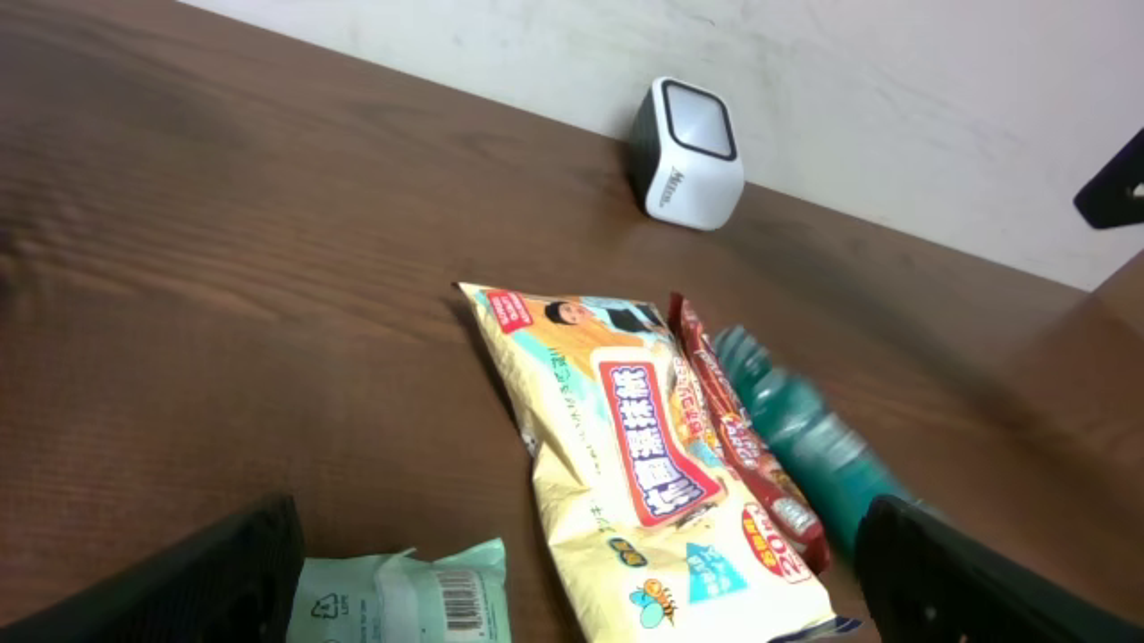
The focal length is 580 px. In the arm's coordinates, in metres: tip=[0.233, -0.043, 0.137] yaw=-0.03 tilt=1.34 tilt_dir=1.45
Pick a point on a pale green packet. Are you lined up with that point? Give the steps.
Pale green packet: pixel (370, 599)
Where the gripper would land, going straight down: below the image
Error right in the image ≈ -0.022 m
Error up in the image ≈ 0.035 m
Image right, in the arm's axes = (cos(yaw), sin(yaw)) = (cos(-0.03), sin(-0.03)) = (1.000, -0.030)
Image up, in the arm's axes = (-sin(yaw), cos(yaw)) = (0.030, 1.000)
Move = error right × image right + error up × image up = -0.022 × (1.000, -0.030) + 0.035 × (0.030, 1.000) = (-0.021, 0.036) m
New position = tip + move = (0.233, -0.043) + (-0.021, 0.036) = (0.212, -0.007) m
Distance to move = √((-0.021)² + 0.036²) = 0.042 m
Lined up (within 0.02 m)? 0.042 ≥ 0.02, so no
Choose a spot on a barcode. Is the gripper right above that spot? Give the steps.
Barcode: pixel (462, 599)
Where the gripper would land, going straight down: below the image
Error right in the image ≈ 0.008 m
Error up in the image ≈ 0.041 m
Image right, in the arm's axes = (cos(yaw), sin(yaw)) = (cos(-0.03), sin(-0.03)) = (1.000, -0.030)
Image up, in the arm's axes = (-sin(yaw), cos(yaw)) = (0.030, 1.000)
Move = error right × image right + error up × image up = 0.008 × (1.000, -0.030) + 0.041 × (0.030, 1.000) = (0.009, 0.041) m
New position = tip + move = (0.233, -0.043) + (0.009, 0.041) = (0.242, -0.002) m
Distance to move = √(0.009² + 0.041²) = 0.042 m
Lined up (within 0.02 m)? 0.042 ≥ 0.02, so no
